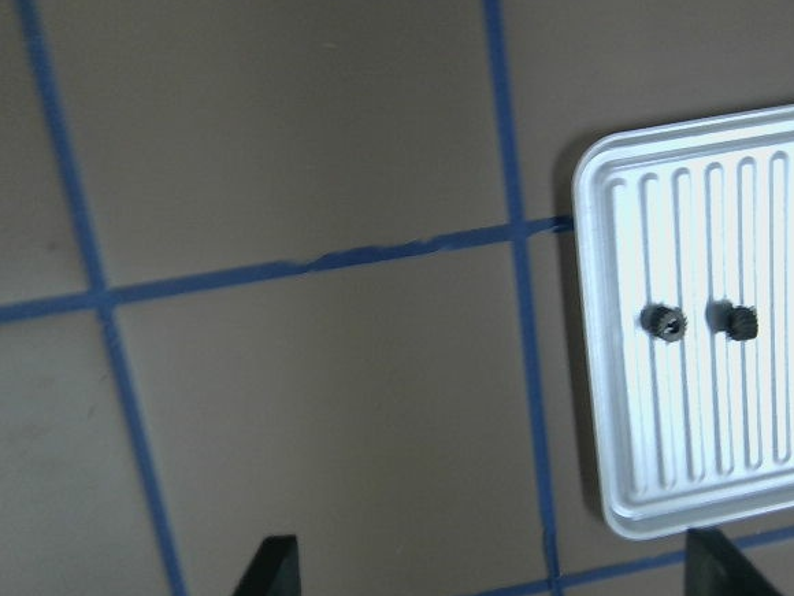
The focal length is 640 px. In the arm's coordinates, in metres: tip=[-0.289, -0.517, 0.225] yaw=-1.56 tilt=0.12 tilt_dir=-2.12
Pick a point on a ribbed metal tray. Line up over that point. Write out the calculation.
Ribbed metal tray: pixel (707, 218)
Where the gripper would land: (422, 345)
Offset right in the image: about 0.175 m
Offset up in the image: about 0.071 m
Image right, in the arm's axes = (cos(yaw), sin(yaw)) = (cos(-1.56), sin(-1.56)) = (0.011, -1.000)
Image up, in the arm's axes = (-sin(yaw), cos(yaw)) = (1.000, 0.011)
Move = offset right * image right + offset up * image up = 0.175 * (0.011, -1.000) + 0.071 * (1.000, 0.011) = (0.073, -0.174) m
Goal = tip + move = (-0.289, -0.517) + (0.073, -0.174) = (-0.216, -0.691) m
Distance to move = sqrt(0.073^2 + (-0.174)^2) = 0.189 m
Lined up already (within 0.02 m)? 0.189 >= 0.02, so no
